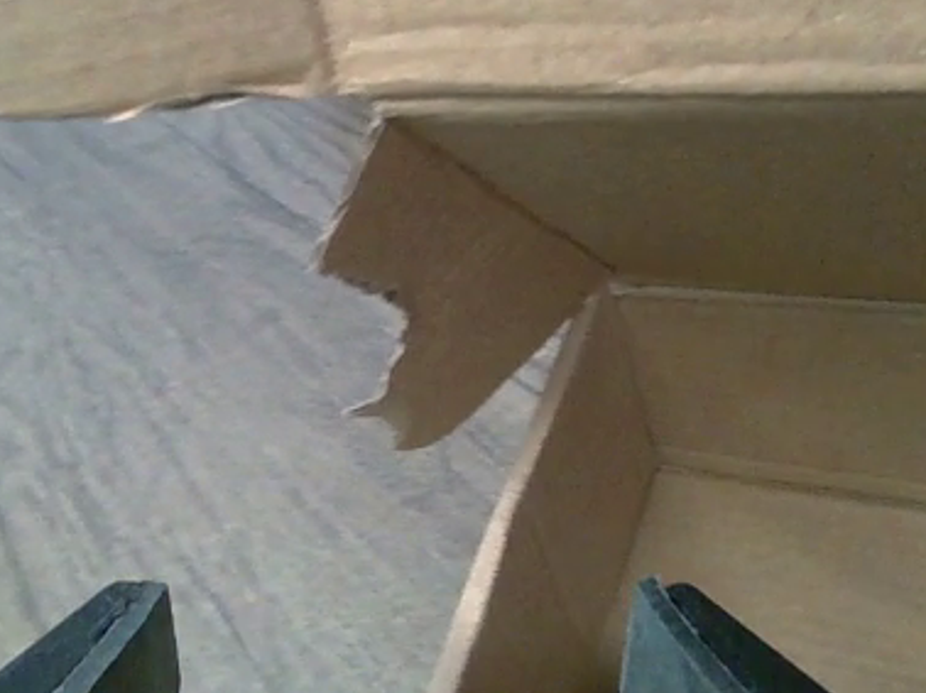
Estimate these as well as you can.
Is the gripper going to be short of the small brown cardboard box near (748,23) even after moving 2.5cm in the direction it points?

no

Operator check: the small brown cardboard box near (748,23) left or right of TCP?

right

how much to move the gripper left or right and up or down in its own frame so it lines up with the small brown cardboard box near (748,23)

right 3.0cm, up 5.8cm

